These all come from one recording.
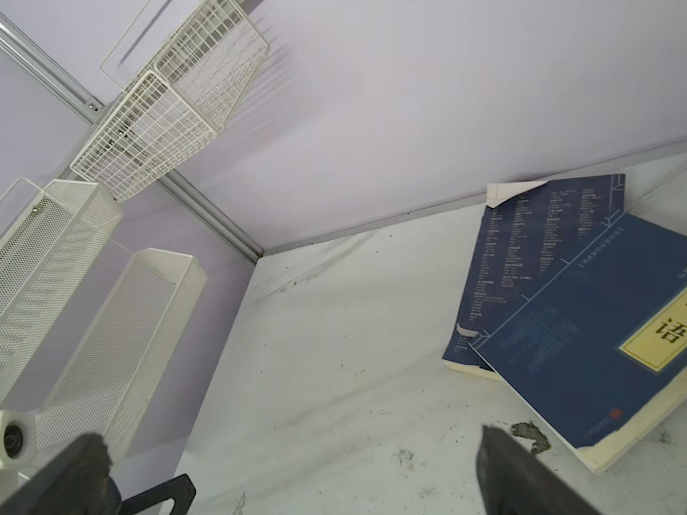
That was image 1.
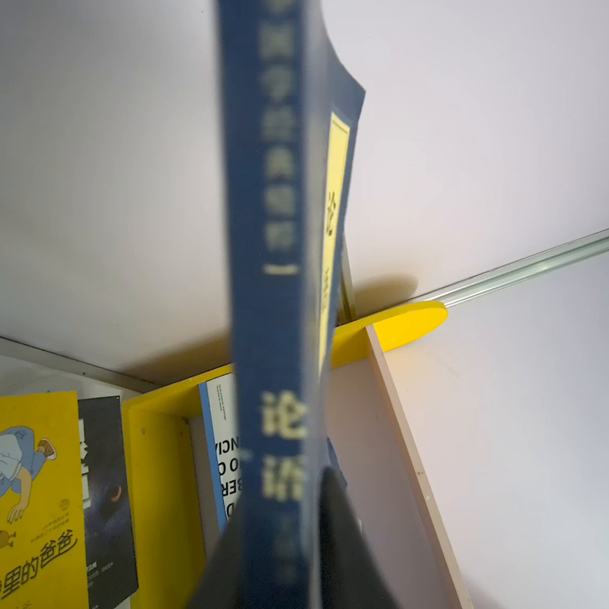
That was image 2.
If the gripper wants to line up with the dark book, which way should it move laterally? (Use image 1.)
right
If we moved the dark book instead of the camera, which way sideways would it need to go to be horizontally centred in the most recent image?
right
